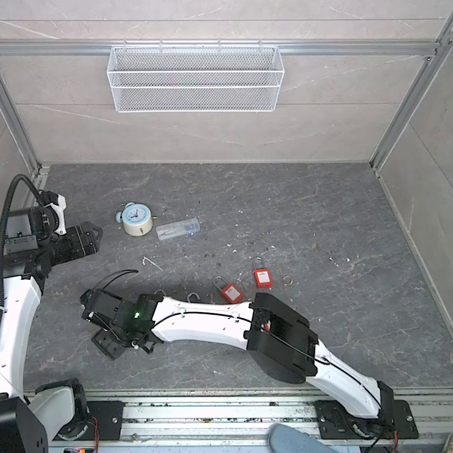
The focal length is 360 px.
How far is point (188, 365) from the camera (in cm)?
82.8
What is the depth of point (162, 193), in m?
1.159
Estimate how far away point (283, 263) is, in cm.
99.4
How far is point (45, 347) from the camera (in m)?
0.852
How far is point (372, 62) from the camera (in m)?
0.994
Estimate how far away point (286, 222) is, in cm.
108.3
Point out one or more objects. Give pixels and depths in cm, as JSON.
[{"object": "white wire basket", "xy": [134, 87], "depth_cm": 101.2}]
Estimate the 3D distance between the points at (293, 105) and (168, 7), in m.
0.462
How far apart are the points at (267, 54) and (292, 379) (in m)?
0.756
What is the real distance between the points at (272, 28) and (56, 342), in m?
0.943
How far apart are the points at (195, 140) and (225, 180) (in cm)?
16.9
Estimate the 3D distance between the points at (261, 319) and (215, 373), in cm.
32.3
